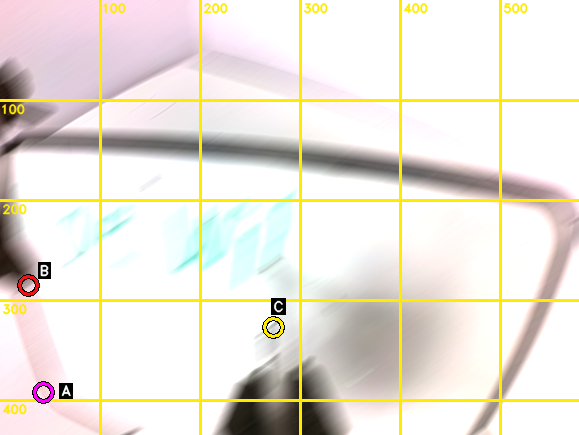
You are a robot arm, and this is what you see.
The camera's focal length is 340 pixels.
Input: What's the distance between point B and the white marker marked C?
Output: Approx. 170 mm
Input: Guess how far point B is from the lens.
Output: Approx. 165 mm
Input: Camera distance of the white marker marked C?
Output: Approx. 103 mm
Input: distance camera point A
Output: Approx. 226 mm
